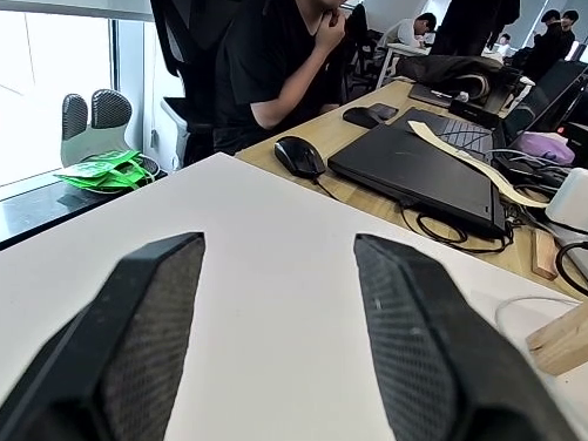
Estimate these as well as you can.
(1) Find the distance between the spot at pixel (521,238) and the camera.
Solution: Its depth is about 55 cm.
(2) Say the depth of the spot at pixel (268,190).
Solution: Depth: 50 cm.
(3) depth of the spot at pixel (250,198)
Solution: The camera is 46 cm from the spot at pixel (250,198).
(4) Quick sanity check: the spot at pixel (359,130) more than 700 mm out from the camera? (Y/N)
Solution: Y
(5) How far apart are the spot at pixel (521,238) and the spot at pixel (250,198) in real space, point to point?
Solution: Looks like 41 cm.
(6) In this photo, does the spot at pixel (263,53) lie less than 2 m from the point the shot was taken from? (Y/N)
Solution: Y
